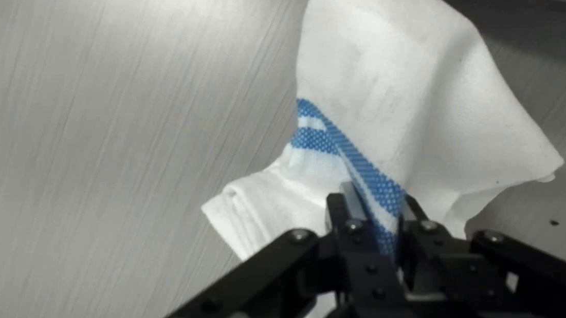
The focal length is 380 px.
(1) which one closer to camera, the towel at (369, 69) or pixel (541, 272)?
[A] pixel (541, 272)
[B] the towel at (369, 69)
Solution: A
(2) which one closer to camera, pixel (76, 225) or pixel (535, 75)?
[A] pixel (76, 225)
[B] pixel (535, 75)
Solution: B
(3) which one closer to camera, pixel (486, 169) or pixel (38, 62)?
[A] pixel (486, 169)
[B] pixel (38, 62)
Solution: A
